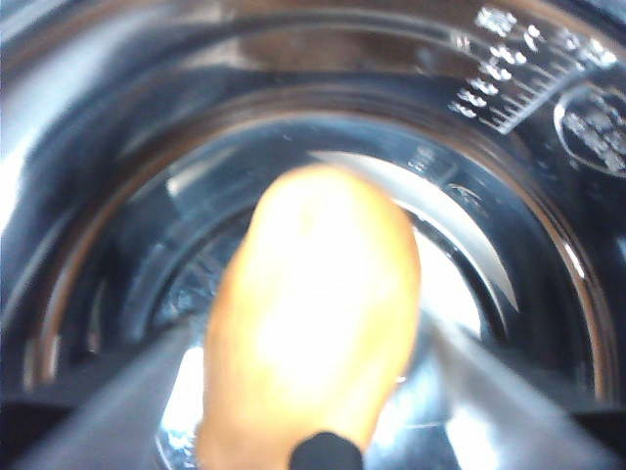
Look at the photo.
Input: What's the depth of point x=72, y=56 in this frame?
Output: around 10.1 cm
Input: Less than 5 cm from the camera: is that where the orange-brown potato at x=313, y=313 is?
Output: no
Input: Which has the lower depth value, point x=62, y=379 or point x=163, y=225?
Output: point x=62, y=379
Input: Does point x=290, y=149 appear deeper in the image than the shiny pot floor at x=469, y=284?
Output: no
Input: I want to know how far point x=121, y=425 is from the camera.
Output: around 8.7 cm
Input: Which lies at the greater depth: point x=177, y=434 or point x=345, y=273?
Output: point x=177, y=434
